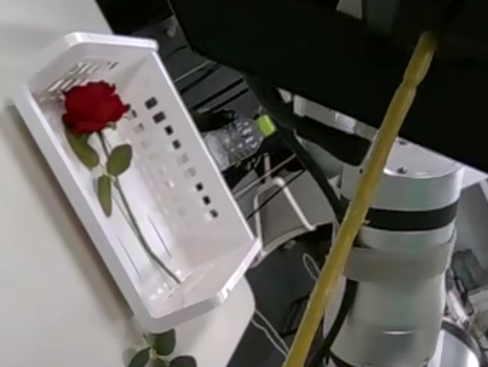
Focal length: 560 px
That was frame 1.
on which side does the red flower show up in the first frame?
left
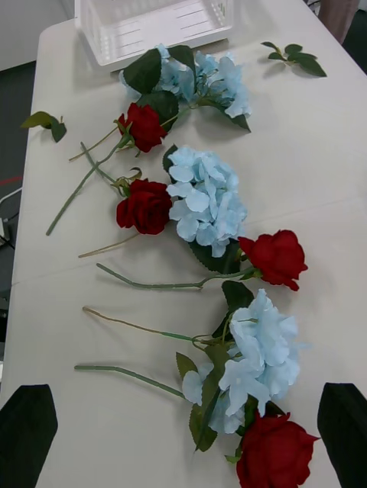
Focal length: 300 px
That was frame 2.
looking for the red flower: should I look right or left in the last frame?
right
